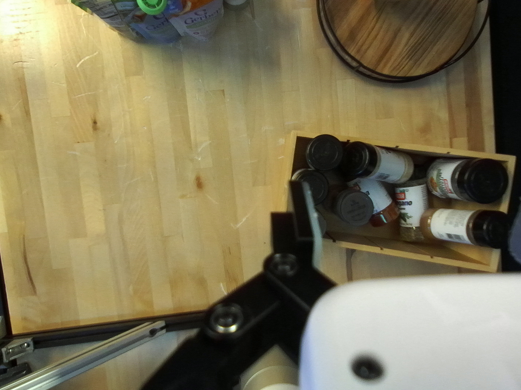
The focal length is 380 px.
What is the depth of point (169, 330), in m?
0.568
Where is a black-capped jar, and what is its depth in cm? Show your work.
Position in the image: (464, 179)
Edge pixels: (427, 180), (508, 180)
Size in the image = 508 - 427 = 81 px
Physical size: about 10.0 cm
Distance = focal length * physical size / size in the image = 380 * 10.0 / 81 = 46.9 cm
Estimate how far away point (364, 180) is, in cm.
51.0
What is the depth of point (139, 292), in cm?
58.1
